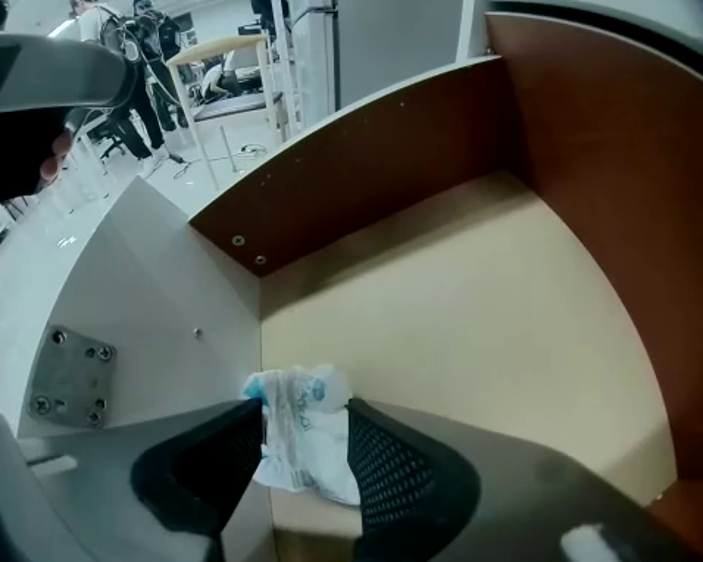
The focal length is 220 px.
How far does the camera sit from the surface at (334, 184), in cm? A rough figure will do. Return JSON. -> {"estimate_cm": 17}
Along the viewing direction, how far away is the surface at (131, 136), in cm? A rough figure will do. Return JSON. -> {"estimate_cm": 100}
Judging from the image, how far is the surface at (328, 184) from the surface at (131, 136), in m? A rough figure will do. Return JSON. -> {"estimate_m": 2.07}
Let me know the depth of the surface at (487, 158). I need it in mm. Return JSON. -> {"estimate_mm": 182}
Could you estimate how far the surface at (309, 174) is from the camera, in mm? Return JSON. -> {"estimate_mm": 157}
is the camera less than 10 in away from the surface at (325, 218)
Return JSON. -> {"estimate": true}
